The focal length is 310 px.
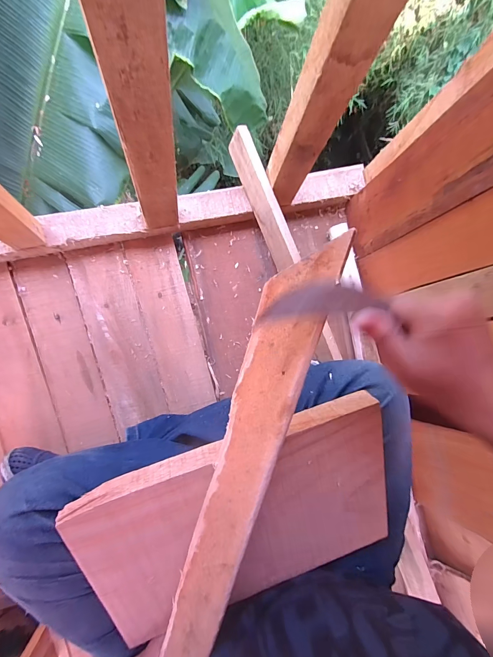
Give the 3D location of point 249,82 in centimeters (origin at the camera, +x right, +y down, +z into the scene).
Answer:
(1.1, -103.5, 141.0)

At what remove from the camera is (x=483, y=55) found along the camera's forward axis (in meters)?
0.374

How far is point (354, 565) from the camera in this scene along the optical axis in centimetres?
37.6

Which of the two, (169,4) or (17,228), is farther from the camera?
(169,4)

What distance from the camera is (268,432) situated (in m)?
0.226

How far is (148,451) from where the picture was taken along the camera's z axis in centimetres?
38.8

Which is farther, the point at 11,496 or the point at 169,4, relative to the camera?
the point at 169,4

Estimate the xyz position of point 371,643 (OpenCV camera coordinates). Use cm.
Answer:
(10.3, 26.0, 23.1)

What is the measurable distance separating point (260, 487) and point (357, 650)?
16.0 centimetres

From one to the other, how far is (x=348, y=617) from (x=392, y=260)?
490 mm

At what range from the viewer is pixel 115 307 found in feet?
1.715

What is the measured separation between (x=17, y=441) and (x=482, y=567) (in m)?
0.791

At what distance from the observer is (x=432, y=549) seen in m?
0.590

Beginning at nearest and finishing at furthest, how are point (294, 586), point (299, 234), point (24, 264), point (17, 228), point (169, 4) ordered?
point (294, 586) < point (17, 228) < point (24, 264) < point (299, 234) < point (169, 4)

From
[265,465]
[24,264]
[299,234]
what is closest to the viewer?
[265,465]

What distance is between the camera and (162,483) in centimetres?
26.5

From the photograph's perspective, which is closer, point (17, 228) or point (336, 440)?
point (336, 440)

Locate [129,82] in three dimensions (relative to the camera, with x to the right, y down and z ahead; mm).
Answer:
(-95, -196, 265)

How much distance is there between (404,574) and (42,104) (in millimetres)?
1515

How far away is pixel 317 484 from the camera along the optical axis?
0.317 meters

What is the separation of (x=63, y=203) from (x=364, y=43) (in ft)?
3.504

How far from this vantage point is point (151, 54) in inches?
9.81

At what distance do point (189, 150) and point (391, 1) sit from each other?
1681 millimetres
